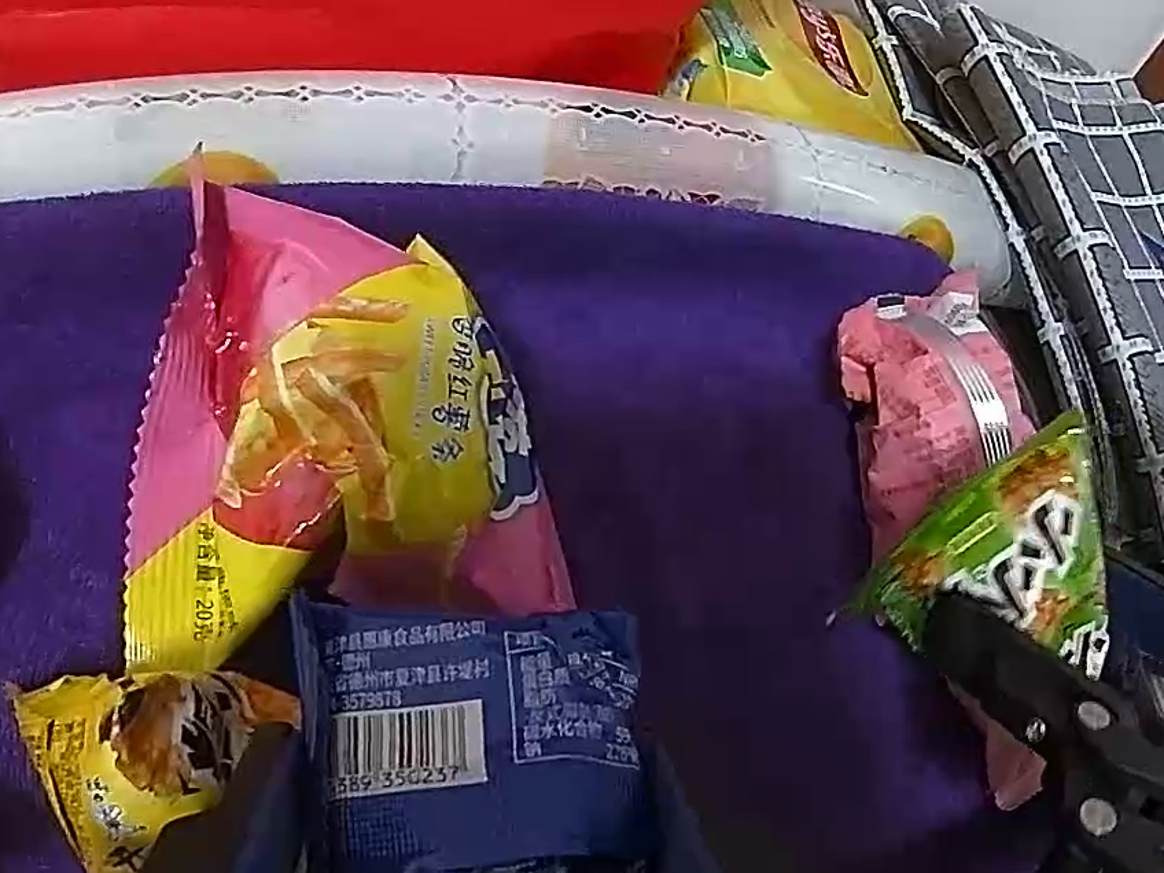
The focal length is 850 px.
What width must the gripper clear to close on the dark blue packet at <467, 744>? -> Approx. 0.044 m
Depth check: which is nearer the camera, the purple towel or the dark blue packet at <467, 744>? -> The dark blue packet
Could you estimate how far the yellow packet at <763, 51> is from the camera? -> Approx. 0.282 m
